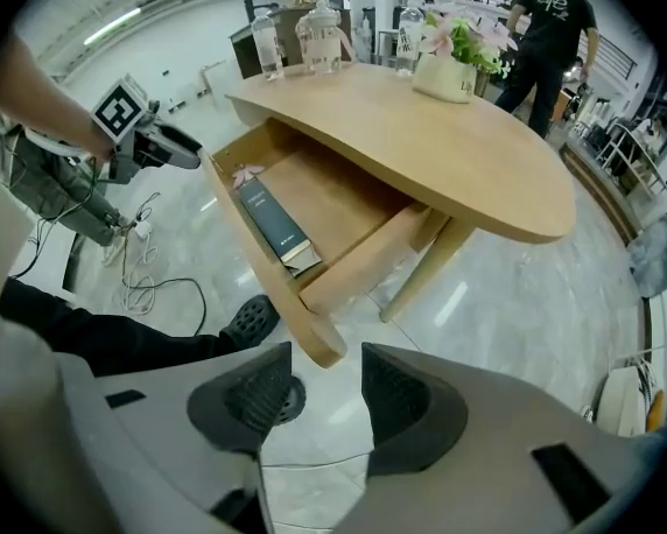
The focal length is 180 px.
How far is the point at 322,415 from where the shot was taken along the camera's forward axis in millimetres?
410

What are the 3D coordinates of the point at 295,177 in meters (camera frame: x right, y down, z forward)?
(-0.065, -0.155, 0.279)

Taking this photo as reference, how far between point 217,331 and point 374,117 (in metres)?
0.683

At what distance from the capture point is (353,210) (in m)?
0.244

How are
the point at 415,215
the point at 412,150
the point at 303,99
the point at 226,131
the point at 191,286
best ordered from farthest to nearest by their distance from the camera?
the point at 226,131 > the point at 191,286 > the point at 303,99 > the point at 415,215 > the point at 412,150

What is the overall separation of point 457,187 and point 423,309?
1.613 feet

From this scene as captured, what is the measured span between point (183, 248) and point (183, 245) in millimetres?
21

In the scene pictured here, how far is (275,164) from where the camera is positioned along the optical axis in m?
0.300

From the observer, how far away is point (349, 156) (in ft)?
0.498

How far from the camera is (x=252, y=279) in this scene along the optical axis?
1.891 feet

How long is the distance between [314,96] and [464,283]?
685mm

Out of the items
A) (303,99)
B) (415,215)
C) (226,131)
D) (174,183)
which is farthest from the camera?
(226,131)

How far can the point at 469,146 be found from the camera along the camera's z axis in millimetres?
142

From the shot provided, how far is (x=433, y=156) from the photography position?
13.1 cm

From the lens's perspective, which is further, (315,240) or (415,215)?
(315,240)

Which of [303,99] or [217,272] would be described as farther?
[217,272]

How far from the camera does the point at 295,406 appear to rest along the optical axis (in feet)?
1.255

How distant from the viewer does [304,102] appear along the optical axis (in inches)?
8.07

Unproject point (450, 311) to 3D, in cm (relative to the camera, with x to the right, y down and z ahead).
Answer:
(38.3, 14.9, 51.2)

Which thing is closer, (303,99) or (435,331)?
(303,99)

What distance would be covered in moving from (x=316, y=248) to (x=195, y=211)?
2.942 feet

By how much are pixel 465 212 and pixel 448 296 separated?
20.77 inches

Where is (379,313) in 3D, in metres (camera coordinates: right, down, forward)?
(0.141, 0.141, 0.524)
